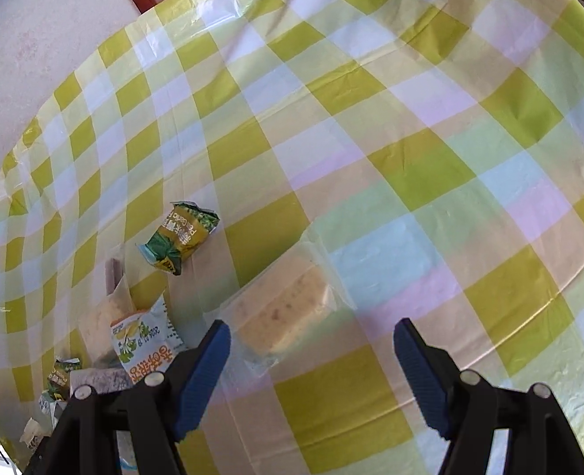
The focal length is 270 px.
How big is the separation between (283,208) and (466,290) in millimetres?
125

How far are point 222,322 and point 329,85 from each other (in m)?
0.219

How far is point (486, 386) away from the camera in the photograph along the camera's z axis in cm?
5.6

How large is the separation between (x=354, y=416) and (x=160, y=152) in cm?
31.1

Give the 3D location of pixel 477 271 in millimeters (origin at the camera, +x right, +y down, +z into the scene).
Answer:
(99, 17, 121)

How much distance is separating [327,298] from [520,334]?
106 mm

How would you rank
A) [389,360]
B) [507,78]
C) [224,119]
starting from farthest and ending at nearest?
[224,119] → [507,78] → [389,360]

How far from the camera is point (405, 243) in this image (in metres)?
0.143

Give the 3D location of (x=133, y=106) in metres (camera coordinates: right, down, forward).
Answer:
(-0.233, -0.192, 0.315)

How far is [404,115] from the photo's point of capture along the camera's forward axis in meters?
0.184

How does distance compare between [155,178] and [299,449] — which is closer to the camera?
[299,449]

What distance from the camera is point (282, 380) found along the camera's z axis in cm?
13.0

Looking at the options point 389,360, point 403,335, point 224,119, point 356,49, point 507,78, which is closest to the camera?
point 403,335

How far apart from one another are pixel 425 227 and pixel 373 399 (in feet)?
0.324

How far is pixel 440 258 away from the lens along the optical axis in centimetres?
13.2

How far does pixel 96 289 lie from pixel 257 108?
242mm

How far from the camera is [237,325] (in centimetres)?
13.7

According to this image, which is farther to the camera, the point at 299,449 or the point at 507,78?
the point at 507,78

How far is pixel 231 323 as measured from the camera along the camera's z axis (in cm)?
13.9

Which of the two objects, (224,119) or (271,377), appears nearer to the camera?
(271,377)

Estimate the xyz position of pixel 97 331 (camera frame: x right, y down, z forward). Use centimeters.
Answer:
(-15.9, 7.2, 16.8)

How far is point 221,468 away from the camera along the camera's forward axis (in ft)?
0.370

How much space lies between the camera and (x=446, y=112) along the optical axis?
17.2cm
